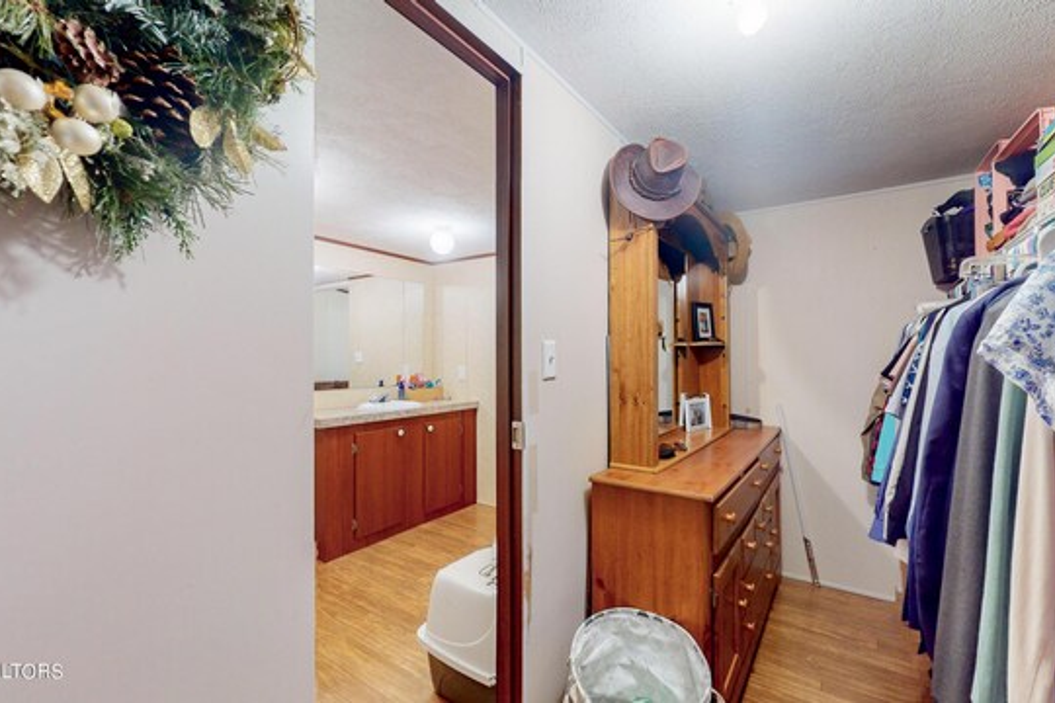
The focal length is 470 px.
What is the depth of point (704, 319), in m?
2.648
